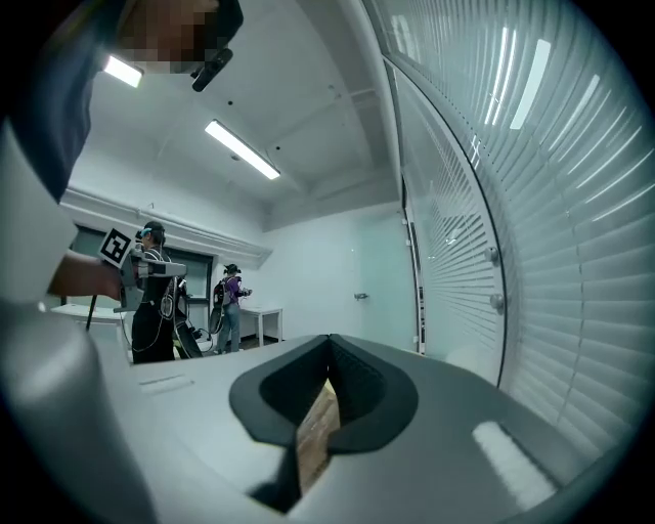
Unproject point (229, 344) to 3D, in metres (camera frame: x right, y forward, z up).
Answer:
(-2.024, 2.660, -1.719)

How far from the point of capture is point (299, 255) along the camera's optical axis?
307.4cm

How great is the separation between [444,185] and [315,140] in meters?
2.493

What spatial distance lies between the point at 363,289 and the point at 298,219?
6.609ft

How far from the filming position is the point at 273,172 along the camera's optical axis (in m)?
2.076

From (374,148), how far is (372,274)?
2233 millimetres

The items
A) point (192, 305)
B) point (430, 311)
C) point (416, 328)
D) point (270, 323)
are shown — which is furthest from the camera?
point (270, 323)

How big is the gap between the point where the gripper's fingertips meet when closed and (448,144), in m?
0.705

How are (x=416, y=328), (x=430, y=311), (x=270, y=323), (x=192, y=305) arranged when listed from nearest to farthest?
(x=430, y=311), (x=416, y=328), (x=192, y=305), (x=270, y=323)

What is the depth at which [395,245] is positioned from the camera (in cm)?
226.0

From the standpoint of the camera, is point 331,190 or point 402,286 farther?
point 331,190

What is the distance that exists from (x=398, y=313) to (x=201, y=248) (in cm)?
362.0

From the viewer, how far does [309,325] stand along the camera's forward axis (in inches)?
108.16

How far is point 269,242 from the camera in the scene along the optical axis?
11.592ft

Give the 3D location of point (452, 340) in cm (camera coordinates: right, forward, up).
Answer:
(63.6, 60.9, -40.2)

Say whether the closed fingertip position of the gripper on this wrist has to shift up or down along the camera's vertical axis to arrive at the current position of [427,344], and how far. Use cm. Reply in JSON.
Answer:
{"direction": "down", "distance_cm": 66.1}

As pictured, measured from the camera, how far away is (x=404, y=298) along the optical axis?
2115 mm

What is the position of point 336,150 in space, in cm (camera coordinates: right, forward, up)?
(15.4, 246.7, 201.2)

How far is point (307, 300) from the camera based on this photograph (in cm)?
284.7

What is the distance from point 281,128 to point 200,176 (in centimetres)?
190.9

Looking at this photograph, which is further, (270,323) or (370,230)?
(270,323)

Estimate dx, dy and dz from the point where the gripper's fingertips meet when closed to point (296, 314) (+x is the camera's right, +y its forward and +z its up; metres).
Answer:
(-0.610, 2.808, -0.998)

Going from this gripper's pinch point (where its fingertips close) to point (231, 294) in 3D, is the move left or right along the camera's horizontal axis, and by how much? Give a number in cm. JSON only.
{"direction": "left", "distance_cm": 166.3}

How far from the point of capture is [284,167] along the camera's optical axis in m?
2.736

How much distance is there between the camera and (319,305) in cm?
271.7

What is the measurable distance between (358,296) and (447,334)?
164.2 centimetres

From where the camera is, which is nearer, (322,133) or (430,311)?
(430,311)
